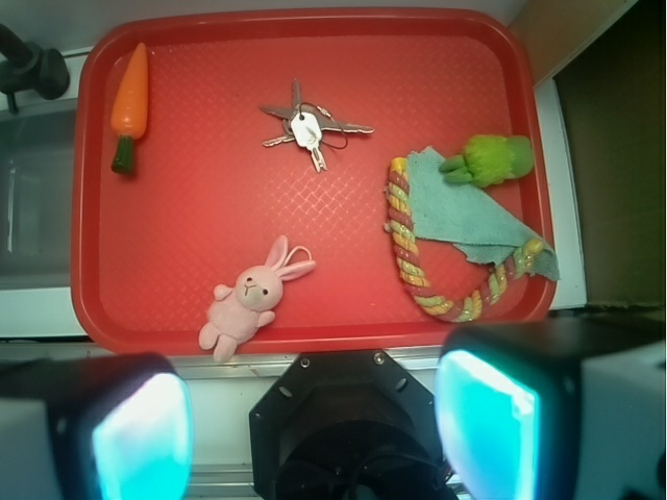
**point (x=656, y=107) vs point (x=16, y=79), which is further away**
Point (x=16, y=79).

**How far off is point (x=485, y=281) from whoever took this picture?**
About 28.0 centimetres.

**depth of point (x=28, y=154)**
About 29.9 centimetres.

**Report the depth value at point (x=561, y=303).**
About 29.0 centimetres.

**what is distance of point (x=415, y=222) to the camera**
About 28.1 centimetres.

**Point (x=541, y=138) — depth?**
About 27.8 centimetres.

